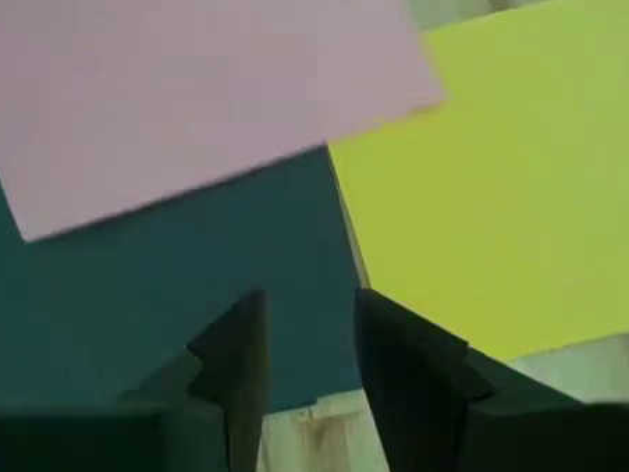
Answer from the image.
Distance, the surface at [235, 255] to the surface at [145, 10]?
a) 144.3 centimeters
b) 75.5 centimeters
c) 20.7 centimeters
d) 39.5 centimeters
c
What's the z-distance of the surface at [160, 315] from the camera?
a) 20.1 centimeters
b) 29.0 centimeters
b
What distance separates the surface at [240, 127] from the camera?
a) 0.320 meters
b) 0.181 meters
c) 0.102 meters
a
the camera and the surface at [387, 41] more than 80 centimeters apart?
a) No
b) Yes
a
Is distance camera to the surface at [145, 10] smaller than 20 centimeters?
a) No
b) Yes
a
